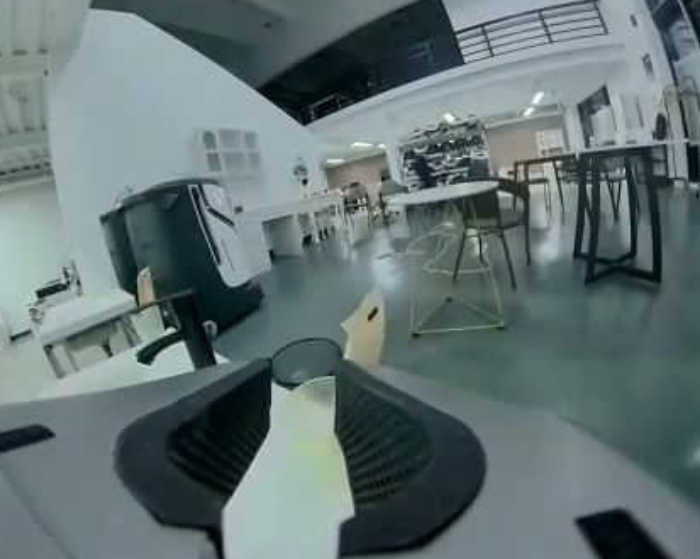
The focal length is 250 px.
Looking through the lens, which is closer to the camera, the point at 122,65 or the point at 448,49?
the point at 122,65

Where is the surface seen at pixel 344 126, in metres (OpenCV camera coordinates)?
(-0.028, -4.032, 5.991)

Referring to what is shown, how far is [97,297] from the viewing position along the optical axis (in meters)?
1.116

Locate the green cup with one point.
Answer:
(316, 392)

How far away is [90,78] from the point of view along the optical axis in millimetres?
1210

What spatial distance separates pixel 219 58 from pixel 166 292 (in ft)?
26.434

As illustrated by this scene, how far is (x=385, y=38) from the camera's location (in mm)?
5083

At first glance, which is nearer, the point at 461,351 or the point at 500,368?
the point at 500,368

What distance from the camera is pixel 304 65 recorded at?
591.7 centimetres

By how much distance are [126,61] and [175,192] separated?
230.9 cm

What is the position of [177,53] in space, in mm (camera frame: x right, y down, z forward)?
(-2207, -2941, 2032)

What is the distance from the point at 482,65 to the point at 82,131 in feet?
21.072

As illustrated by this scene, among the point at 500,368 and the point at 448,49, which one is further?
the point at 448,49

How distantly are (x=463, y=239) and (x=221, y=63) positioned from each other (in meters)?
8.582

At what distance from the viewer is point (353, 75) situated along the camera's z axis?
586.5 centimetres

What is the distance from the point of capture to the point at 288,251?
3.659 meters

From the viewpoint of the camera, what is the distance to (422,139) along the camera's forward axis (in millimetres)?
5394

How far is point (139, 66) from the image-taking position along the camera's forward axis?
1.660 meters
